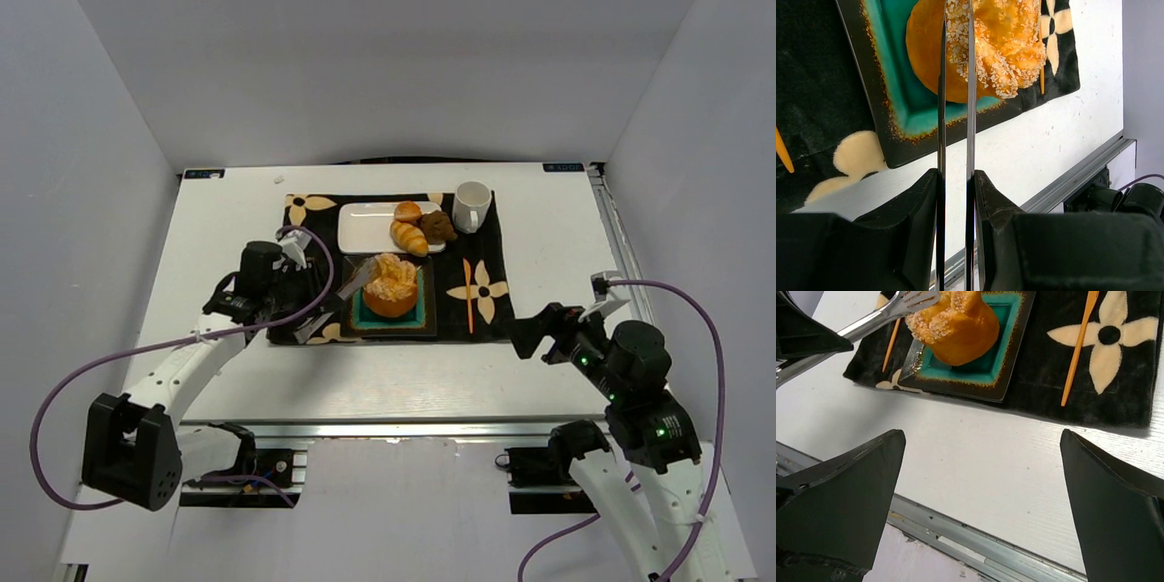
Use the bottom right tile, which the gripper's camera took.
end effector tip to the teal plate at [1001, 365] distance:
28.9 cm
